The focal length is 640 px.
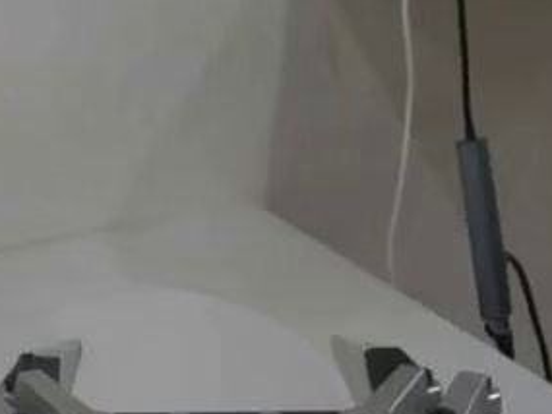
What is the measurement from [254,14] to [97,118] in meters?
0.183

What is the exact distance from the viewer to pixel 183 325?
390 millimetres

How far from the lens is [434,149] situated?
0.747 metres

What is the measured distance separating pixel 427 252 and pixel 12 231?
0.471m

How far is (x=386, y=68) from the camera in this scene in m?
0.700

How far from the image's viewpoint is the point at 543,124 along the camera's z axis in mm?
801

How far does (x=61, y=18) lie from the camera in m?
0.534

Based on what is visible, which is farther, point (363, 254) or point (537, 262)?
point (537, 262)

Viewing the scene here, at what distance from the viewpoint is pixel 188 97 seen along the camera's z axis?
1.990ft

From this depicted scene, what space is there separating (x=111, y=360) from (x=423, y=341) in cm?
18.8

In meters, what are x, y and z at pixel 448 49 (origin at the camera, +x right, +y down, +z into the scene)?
(0.180, -0.168, 0.714)

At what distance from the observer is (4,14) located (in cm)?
51.2

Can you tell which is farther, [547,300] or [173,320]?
[547,300]

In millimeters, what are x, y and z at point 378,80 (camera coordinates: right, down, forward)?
(105, -134, 700)

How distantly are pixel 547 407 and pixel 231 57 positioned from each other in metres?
0.412

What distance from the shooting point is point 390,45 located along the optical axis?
69.4cm

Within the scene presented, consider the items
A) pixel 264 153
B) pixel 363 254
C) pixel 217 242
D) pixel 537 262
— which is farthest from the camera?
pixel 537 262

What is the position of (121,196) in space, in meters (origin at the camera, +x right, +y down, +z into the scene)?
(-0.149, -0.010, 0.597)

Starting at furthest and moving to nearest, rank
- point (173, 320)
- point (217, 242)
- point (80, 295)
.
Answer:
point (217, 242), point (80, 295), point (173, 320)

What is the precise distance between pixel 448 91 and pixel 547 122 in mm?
152

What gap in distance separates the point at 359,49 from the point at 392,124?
9.2cm

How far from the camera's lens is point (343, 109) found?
0.689 metres

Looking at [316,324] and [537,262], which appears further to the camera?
[537,262]
